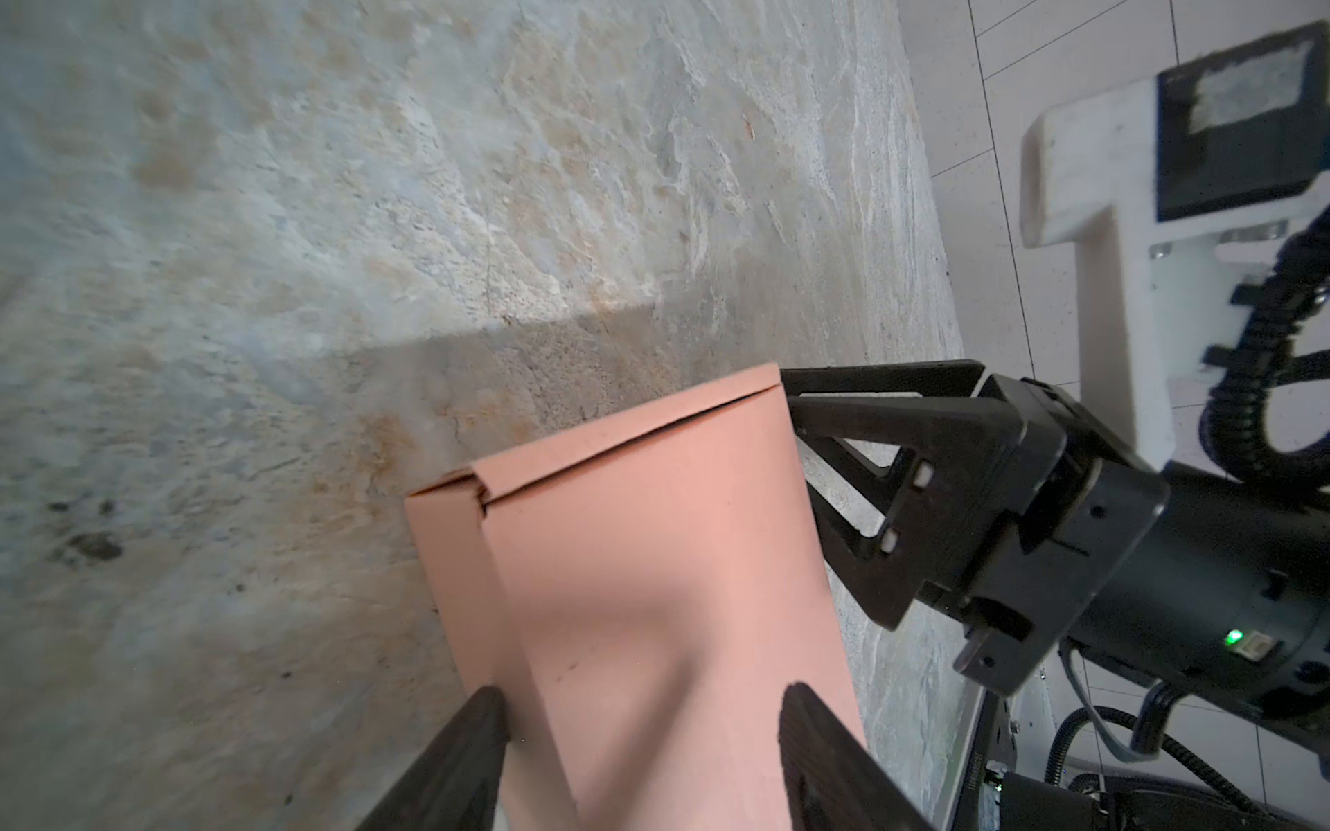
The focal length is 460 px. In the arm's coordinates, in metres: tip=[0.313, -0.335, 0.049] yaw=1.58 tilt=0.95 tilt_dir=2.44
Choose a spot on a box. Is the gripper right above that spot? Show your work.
Box: at (648, 575)
Where the gripper would land: (638, 711)
Gap right in the picture ≈ 0.001 m
Gap up in the picture ≈ 0.025 m
Picture right, in the arm's axes = (cos(yaw), sin(yaw)) = (cos(1.58), sin(1.58)) = (-0.009, 1.000)
Picture up, in the arm's axes = (-sin(yaw), cos(yaw)) = (-1.000, -0.009)
Move = gap right × picture right + gap up × picture up = 0.001 × (-0.009, 1.000) + 0.025 × (-1.000, -0.009) = (-0.025, 0.001) m
New position = tip + move = (0.313, -0.335) + (-0.025, 0.001) = (0.288, -0.334) m
Length of the move = √((-0.025)² + 0.001²) = 0.025 m
Lined up (within 0.02 m)? 0.025 ≥ 0.02, so no
